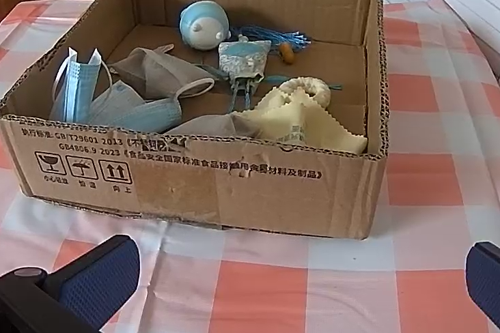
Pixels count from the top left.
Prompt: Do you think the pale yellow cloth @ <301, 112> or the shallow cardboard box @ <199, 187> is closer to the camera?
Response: The shallow cardboard box.

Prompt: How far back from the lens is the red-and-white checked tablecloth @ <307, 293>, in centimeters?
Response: 30.4 cm.

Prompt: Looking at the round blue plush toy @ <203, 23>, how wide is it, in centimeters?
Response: 4.6 cm.

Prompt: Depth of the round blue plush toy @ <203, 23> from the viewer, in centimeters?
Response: 45.2 cm.

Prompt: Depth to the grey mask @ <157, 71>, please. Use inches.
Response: 15.5 in.

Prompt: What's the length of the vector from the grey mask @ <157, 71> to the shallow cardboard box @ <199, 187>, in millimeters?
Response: 128 mm.

